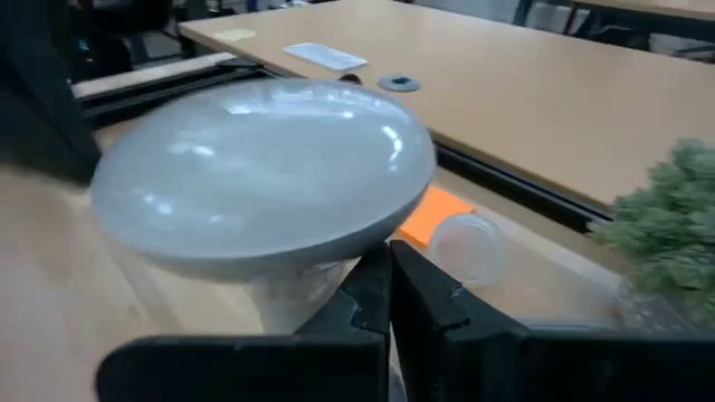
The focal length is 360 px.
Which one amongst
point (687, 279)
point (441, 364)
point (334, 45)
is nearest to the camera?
point (441, 364)

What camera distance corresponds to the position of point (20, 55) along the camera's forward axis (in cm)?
9.7

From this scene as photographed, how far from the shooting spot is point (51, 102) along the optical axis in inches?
3.91

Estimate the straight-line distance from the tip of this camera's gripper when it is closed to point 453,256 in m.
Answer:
0.188

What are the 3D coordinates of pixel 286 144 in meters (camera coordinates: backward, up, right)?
(-0.118, 0.018, -0.023)

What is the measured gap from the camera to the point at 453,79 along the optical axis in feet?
2.217

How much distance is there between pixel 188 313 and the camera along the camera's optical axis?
0.257m

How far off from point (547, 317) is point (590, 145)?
334 millimetres

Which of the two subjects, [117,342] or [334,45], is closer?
[117,342]

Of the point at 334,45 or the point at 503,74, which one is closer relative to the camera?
the point at 503,74

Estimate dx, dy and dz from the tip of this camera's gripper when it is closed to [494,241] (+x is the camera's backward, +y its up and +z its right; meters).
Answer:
(-0.159, -0.012, 0.091)

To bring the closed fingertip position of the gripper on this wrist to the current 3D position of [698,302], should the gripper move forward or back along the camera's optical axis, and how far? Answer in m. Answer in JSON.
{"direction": "forward", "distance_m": 0.069}

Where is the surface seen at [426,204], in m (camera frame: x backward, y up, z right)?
(-0.356, -0.005, 0.068)

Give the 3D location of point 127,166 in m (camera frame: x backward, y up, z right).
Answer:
(-0.107, 0.010, -0.067)

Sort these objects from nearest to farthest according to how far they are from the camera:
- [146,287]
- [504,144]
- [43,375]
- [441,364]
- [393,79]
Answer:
[441,364], [43,375], [146,287], [504,144], [393,79]

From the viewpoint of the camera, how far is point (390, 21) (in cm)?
105.7

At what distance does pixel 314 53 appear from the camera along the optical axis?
76.5 cm

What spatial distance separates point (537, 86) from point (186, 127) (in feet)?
2.311

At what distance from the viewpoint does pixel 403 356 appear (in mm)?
87

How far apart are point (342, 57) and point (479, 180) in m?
0.477

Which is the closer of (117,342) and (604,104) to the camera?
(117,342)

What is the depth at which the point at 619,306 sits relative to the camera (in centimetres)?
25.5

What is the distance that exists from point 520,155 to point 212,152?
1.426 ft

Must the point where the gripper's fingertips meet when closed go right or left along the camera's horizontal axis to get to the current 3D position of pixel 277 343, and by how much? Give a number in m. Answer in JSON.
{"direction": "left", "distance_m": 0.018}

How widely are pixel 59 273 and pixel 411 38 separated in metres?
0.856

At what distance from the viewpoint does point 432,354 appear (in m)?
0.064

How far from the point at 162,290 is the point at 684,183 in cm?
35.2
